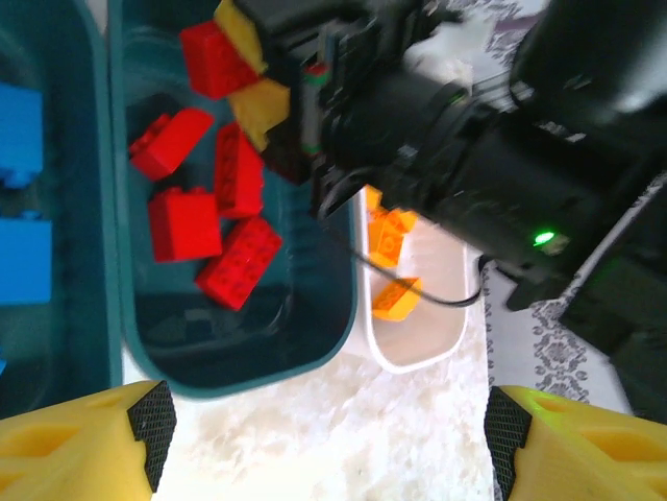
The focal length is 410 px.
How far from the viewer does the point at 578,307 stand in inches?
5.17

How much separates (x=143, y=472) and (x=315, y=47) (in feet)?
0.514

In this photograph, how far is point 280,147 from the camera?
0.205 metres

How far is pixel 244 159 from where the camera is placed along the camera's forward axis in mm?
280

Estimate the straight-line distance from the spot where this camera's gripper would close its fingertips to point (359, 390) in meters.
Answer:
0.319

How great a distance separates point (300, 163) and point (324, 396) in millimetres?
236

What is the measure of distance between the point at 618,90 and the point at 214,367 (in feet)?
0.777

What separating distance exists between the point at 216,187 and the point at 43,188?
104 millimetres

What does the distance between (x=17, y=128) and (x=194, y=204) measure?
0.093 metres

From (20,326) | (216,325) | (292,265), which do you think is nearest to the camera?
(20,326)

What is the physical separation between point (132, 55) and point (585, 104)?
25.5 cm

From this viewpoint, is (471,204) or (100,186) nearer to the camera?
(471,204)

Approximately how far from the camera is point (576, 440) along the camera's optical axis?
0.065m

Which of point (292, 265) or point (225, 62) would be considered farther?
point (292, 265)

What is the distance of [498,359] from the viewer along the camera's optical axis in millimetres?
664

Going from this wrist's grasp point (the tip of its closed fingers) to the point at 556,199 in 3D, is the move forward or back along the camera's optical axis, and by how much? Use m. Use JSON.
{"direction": "forward", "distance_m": 0.048}

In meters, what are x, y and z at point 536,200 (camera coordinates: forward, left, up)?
(0.144, -0.074, 0.019)

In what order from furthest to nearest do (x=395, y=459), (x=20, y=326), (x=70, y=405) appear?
1. (x=395, y=459)
2. (x=20, y=326)
3. (x=70, y=405)

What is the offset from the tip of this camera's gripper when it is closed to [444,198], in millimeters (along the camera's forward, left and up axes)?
(68, -46, 56)

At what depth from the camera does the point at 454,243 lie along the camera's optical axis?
1.411 feet

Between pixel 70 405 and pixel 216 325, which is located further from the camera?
pixel 216 325

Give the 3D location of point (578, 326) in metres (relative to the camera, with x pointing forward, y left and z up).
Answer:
(0.133, -0.083, -0.024)

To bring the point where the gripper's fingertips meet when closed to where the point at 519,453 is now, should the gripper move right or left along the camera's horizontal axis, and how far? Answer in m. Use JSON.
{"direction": "right", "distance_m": 0.037}

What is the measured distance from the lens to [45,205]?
22.0cm

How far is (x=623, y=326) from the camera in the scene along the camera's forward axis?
122 millimetres

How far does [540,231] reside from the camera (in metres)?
0.145

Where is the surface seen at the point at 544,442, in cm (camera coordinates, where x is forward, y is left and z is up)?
(7.0, -3.8, -3.3)
